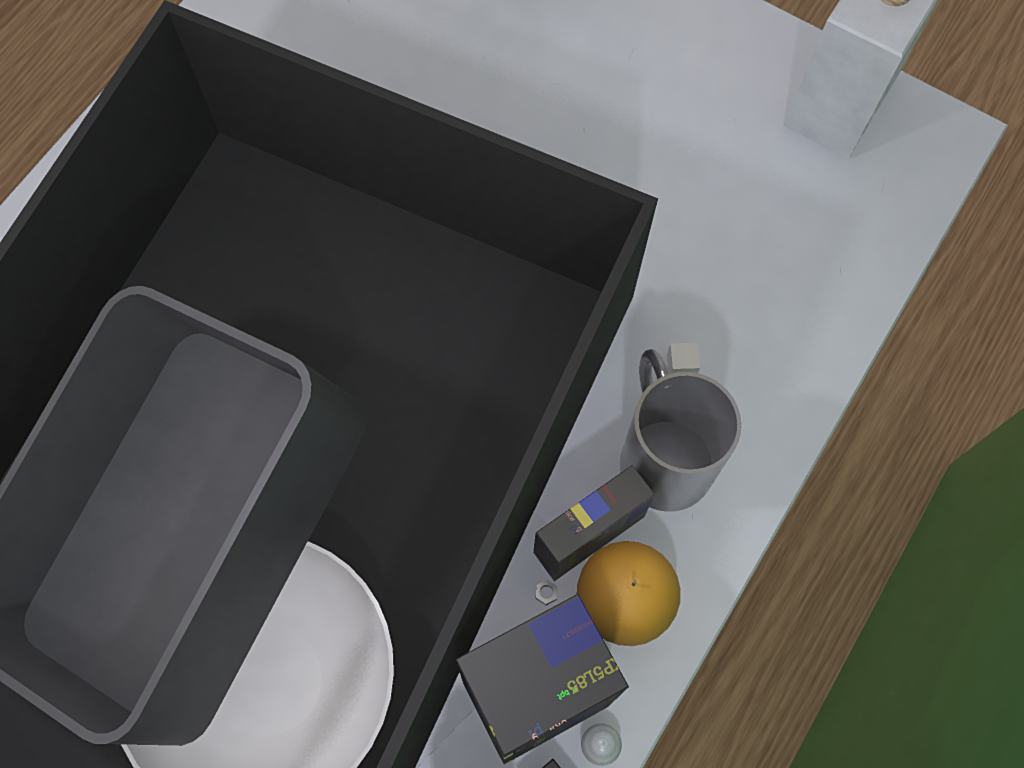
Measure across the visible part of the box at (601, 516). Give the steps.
Real span ≈ 9.7 cm
Opposite edges: (540, 560), (646, 484)
Apparent span = √((646 − 540)² + (560 − 484)²) = 130 px
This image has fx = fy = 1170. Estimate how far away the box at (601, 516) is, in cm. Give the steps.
Depth = focal length × real span ÷ apparent span = 1170 × 9.7 ÷ 130 = 87.3 cm
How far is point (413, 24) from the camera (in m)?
1.075
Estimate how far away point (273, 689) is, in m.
0.866
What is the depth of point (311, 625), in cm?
88.0
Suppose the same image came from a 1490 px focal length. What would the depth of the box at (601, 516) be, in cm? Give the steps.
Depth = focal length × real span ÷ apparent span = 1490 × 9.7 ÷ 130 = 111.2 cm
